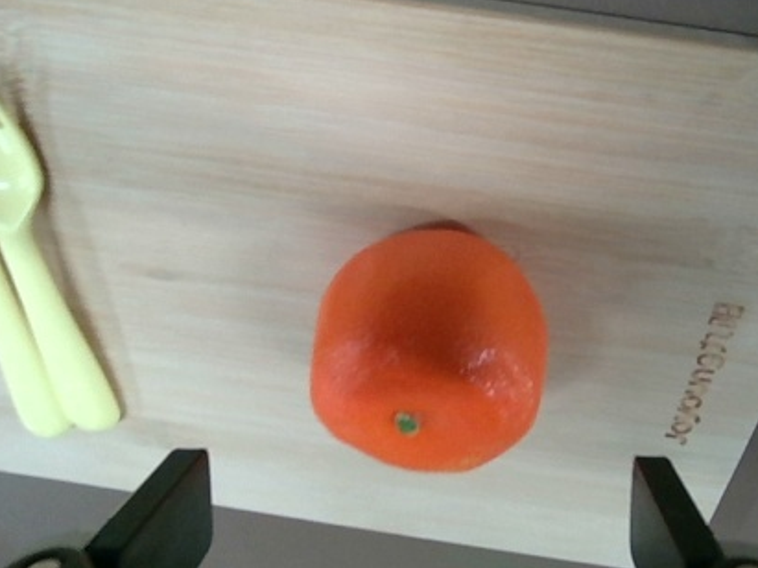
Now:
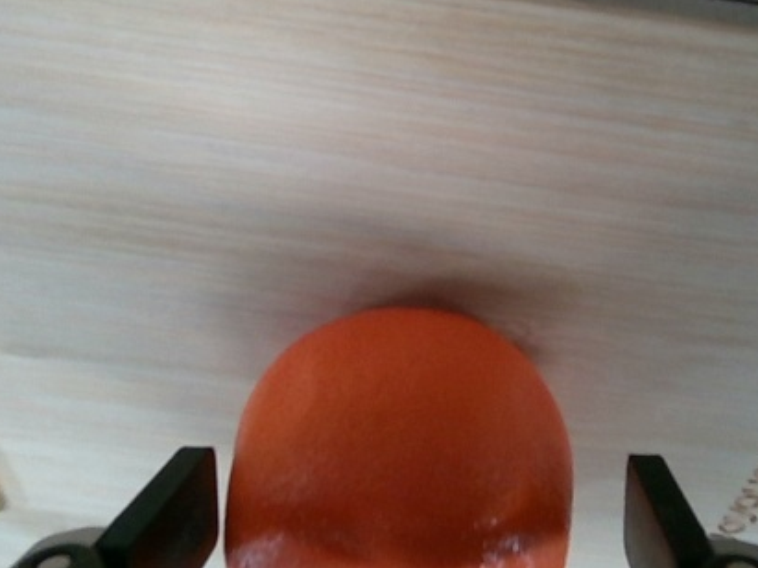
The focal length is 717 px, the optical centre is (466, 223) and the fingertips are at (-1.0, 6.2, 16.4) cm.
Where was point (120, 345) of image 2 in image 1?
[231, 269]
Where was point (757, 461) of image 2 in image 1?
[692, 364]
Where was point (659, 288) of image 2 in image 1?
[606, 217]
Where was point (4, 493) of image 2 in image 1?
[126, 402]
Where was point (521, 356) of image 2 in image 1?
[511, 262]
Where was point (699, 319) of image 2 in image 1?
[636, 242]
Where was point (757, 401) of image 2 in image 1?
[685, 309]
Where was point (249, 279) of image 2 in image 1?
[327, 214]
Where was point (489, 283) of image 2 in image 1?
[490, 214]
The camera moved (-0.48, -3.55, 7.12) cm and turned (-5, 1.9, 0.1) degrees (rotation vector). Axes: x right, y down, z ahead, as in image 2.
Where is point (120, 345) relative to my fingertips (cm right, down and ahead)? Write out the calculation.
Match in image 1: (231, 269)
Lens distortion: small
Corrected for the turn = (231, 269) rotated by (5, -1.9, -0.1) degrees = (205, 207)
Shift in y = 207 - 345 = -138 px
Pixels from centre = 207 - 223 = -16 px
Depth = (focal length × move down - pixels from centre × move ahead) / shift = (717 × (-3.55) - (-16) × 7.12) / (-138) = (-2545.35 - (-113.92)) / (-138) = -2431.43 / (-138) = 17.6 cm
Right of the camera = (x - centre x) × depth / focal length = (120 - 466) × 17.6 / 717 = -8.5 cm
Down from the camera = (y - centre y) × depth / focal length = (345 - 223) × 17.6 / 717 = 3.0 cm
Offset = (right, down, depth) - fingertips = (-8.5, 3.0, 17.6) - (-1.0, 6.2, 16.4) = (-7.5, -3.2, 1.2) cm
If I closed now, would that point be between the fingertips? no
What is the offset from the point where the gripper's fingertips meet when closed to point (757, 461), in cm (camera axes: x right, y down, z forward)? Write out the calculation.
Match in image 1: (692, 364)
Lens distortion: small
Corrected for the turn = (692, 364) rotated by (5, -1.9, -0.1) degrees = (664, 299)
Shift in y = 299 - 461 = -162 px
Pixels from centre = 299 - 223 = 76 px
Depth = (focal length × move down - pixels from centre × move ahead) / shift = (717 × (-3.55) - 76 × 7.12) / (-162) = (-2545.35 - 541.12) / (-162) = -3086.47 / (-162) = 19.1 cm
Right of the camera = (x - centre x) × depth / focal length = (757 - 466) × 19.1 / 717 = 7.8 cm
Down from the camera = (y - centre y) × depth / focal length = (461 - 223) × 19.1 / 717 = 6.3 cm
Offset = (right, down, depth) - fingertips = (7.8, 6.3, 19.1) - (-1.0, 6.2, 16.4) = (8.8, 0.1, 2.7) cm
If I closed now, would that point be between the fingertips? no
